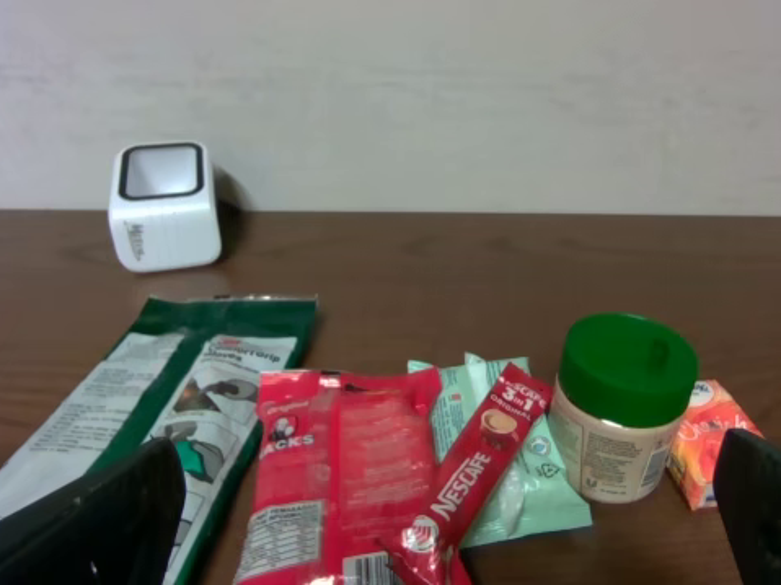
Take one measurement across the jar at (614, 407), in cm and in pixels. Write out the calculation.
True size ≈ 6.0 cm
Edges: (556, 388), (677, 428)
Size in pixels = √((677 − 556)² + (428 − 388)²) = 127 px
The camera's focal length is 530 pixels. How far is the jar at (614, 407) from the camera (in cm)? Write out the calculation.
Distance = focal length × true size ÷ size in pixels = 530 × 6.0 ÷ 127 = 25.0 cm
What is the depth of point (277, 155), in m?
0.575
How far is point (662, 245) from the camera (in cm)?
55.7
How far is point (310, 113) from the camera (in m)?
0.553
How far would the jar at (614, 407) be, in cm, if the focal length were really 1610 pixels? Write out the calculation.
Distance = focal length × true size ÷ size in pixels = 1610 × 6.0 ÷ 127 = 76.1 cm
